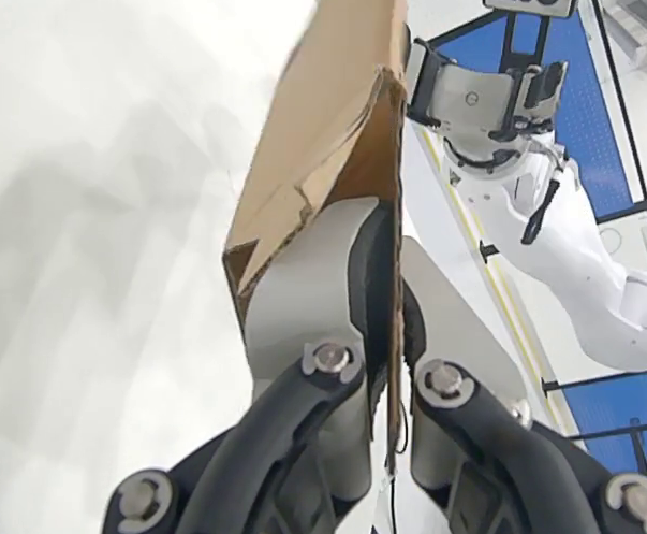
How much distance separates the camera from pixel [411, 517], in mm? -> I'd say 1780 mm.
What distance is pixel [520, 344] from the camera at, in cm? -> Maybe 368.5 cm.
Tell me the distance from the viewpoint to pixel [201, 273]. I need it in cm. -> It's 34.2 cm away.
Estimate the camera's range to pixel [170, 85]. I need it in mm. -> The depth is 358 mm.
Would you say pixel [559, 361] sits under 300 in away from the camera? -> Yes.
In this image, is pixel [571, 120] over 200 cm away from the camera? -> Yes.
